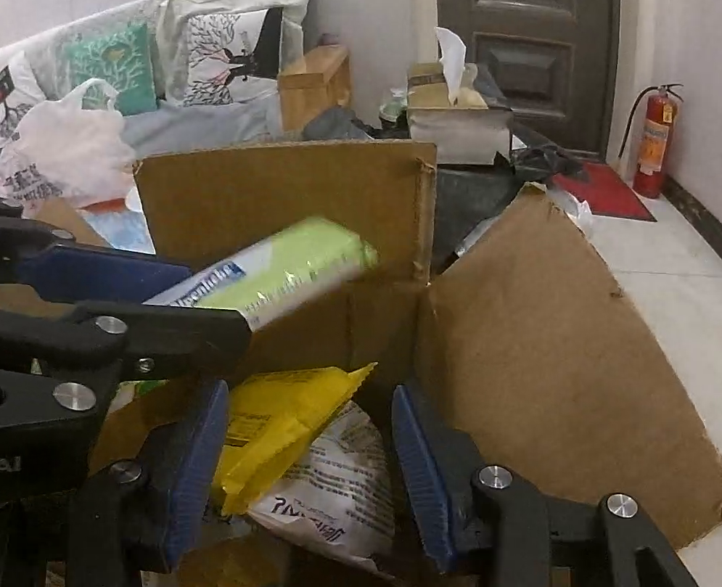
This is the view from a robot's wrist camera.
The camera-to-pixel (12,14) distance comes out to 1375 millimeters.
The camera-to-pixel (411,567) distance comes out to 170 millimeters.
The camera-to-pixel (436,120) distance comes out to 385 millimeters.
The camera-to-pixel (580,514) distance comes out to 75 millimeters.
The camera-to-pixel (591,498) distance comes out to 94 millimeters.
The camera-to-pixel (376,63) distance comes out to 1614 millimeters.
